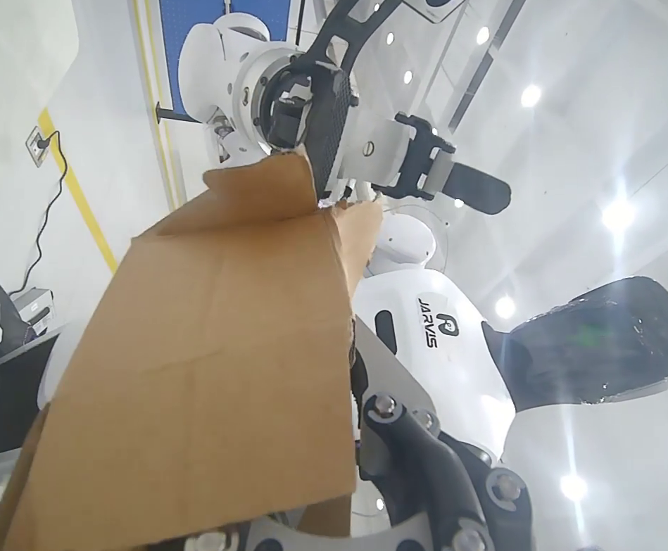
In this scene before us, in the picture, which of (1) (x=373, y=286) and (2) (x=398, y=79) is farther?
(2) (x=398, y=79)

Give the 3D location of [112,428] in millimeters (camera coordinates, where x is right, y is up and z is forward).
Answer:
(-43, -29, 61)

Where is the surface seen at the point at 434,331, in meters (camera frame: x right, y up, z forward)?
(0.124, -0.068, 0.407)

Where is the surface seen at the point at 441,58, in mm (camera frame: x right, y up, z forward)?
(1714, 3454, 5617)

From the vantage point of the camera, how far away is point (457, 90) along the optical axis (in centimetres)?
542.6

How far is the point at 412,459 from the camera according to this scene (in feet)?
0.235

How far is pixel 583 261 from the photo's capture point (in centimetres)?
391.6

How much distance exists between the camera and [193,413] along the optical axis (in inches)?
2.47

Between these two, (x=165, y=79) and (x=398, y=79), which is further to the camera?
(x=398, y=79)

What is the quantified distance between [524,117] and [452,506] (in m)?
5.582

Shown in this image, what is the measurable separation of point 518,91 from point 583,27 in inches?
37.19

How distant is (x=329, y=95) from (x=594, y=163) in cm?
481.1

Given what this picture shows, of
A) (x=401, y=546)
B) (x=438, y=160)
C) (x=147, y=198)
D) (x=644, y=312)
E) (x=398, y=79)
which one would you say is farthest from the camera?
(x=398, y=79)

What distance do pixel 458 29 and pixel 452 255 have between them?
339.9 centimetres

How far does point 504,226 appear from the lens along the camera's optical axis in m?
4.799

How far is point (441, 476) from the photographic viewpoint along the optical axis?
0.214ft

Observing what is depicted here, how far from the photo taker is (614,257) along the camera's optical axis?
142.61 inches

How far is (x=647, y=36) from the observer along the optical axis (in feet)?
10.803

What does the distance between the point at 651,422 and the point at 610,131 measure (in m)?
3.113

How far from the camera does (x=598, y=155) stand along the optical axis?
3743mm

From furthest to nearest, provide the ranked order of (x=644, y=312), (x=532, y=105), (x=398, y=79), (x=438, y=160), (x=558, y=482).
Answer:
(x=398, y=79) > (x=532, y=105) > (x=558, y=482) > (x=644, y=312) > (x=438, y=160)

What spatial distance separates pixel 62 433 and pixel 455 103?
641.5cm

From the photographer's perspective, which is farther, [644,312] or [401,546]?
[644,312]
